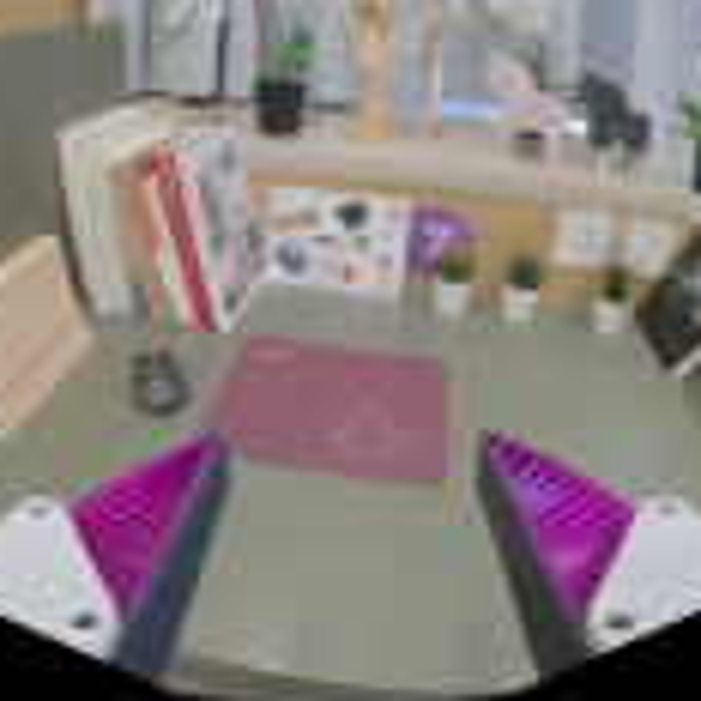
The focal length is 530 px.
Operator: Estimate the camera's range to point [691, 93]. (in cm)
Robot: That's 87.3 centimetres.
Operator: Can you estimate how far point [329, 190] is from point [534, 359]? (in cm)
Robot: My estimate is 38.5 centimetres.
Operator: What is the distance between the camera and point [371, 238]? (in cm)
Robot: The depth is 78.2 centimetres.
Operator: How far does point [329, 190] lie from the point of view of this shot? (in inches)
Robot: It's about 29.8 inches away.
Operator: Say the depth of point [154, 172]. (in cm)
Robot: That's 63.1 centimetres.
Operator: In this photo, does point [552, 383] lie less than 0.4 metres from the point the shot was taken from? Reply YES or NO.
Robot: NO
